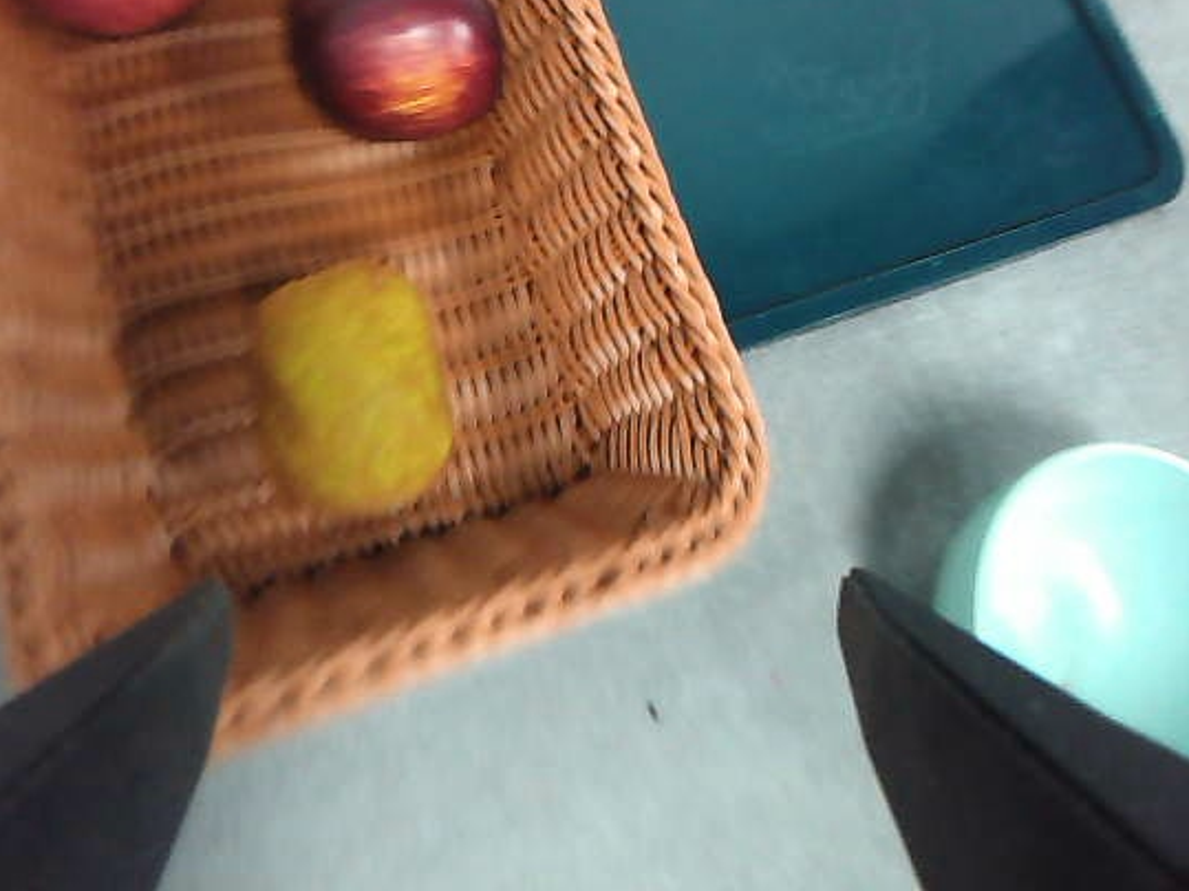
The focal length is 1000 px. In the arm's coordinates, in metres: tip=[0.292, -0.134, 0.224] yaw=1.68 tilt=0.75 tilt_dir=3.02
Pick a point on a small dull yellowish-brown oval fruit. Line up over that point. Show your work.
Small dull yellowish-brown oval fruit: pixel (358, 422)
Where the gripper would land: (434, 678)
Gap right in the image: about -0.022 m
Gap up in the image: about 0.065 m
Image right, in the arm's axes = (cos(yaw), sin(yaw)) = (cos(1.68), sin(1.68)) = (-0.109, 0.994)
Image up, in the arm's axes = (-sin(yaw), cos(yaw)) = (-0.994, -0.109)
Move = gap right * image right + gap up * image up = -0.022 * (-0.109, 0.994) + 0.065 * (-0.994, -0.109) = (-0.062, -0.029) m
Target = tip + move = (0.292, -0.134) + (-0.062, -0.029) = (0.230, -0.163) m
Length of the move = sqrt((-0.062)^2 + (-0.029)^2) = 0.068 m
Lined up to begin with (within 0.02 m)? 0.068 >= 0.02, so no
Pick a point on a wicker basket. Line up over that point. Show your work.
Wicker basket: pixel (109, 195)
Where the gripper would land: (434, 678)
Gap right in the image: about -0.102 m
Gap up in the image: about 0.146 m
Image right, in the arm's axes = (cos(yaw), sin(yaw)) = (cos(1.68), sin(1.68)) = (-0.109, 0.994)
Image up, in the arm's axes = (-sin(yaw), cos(yaw)) = (-0.994, -0.109)
Move = gap right * image right + gap up * image up = -0.102 * (-0.109, 0.994) + 0.146 * (-0.994, -0.109) = (-0.134, -0.117) m
Target = tip + move = (0.292, -0.134) + (-0.134, -0.117) = (0.158, -0.251) m
Length of the move = sqrt((-0.134)^2 + (-0.117)^2) = 0.178 m
Lined up to begin with (within 0.02 m)? 0.178 >= 0.02, so no
